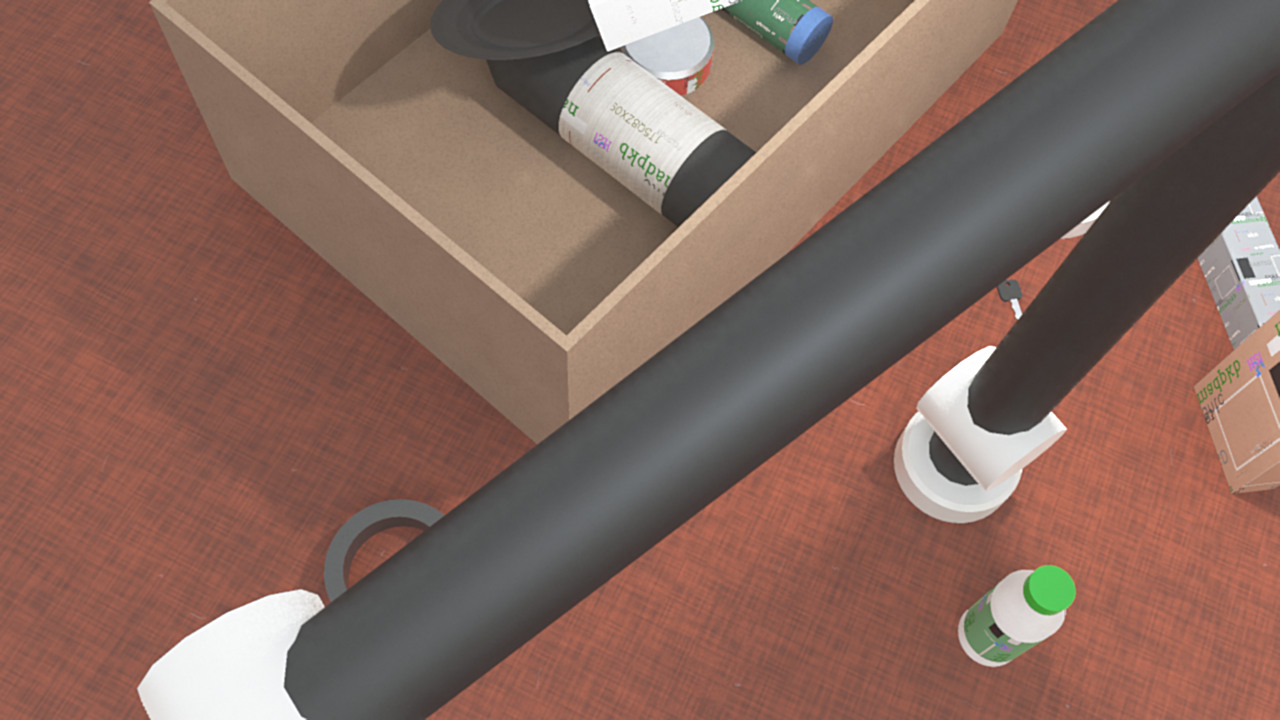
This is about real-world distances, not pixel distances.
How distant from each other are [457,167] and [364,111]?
10.3 cm

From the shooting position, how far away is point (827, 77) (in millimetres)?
1121

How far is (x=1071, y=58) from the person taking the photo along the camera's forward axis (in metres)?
0.409

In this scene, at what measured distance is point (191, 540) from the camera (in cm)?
91.4

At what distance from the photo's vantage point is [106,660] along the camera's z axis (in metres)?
0.874

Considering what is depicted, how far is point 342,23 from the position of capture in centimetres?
102.2

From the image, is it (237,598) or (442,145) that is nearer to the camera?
(237,598)

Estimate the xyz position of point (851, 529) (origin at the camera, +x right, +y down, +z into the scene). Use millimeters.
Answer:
(163, 131, 939)

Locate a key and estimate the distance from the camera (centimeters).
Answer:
(1011, 295), 103.0 centimeters

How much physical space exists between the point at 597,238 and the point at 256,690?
2.190 feet

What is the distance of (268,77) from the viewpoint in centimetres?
99.2

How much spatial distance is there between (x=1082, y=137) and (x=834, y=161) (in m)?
0.574

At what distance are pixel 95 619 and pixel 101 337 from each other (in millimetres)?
231

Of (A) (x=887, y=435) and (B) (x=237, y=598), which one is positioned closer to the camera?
(B) (x=237, y=598)

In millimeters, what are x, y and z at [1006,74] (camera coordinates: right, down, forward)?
(341, -266, 1135)

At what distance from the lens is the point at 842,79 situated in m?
0.849

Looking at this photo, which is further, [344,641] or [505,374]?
[505,374]

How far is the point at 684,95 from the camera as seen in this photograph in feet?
3.627
